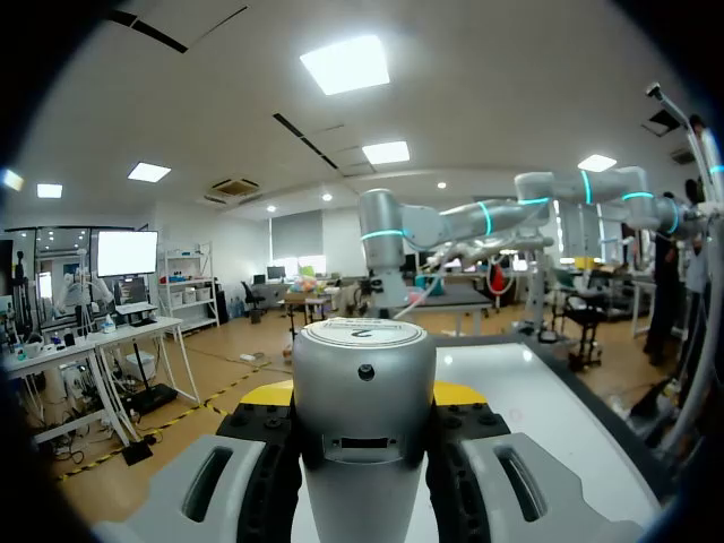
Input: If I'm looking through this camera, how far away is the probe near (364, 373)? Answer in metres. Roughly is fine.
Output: Along the camera's viewing axis, the probe near (364, 373) is 0.07 metres out.
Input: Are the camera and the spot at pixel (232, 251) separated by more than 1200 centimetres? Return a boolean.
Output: false
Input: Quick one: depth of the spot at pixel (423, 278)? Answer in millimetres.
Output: In camera coordinates, the spot at pixel (423, 278) has a depth of 2030 millimetres.
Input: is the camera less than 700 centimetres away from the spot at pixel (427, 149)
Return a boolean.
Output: true
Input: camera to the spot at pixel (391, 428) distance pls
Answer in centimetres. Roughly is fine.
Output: Along the camera's viewing axis, the spot at pixel (391, 428) is 7 centimetres out.
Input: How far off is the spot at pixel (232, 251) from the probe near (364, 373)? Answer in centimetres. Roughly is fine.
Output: From the probe near (364, 373) to the spot at pixel (232, 251) it is 572 centimetres.
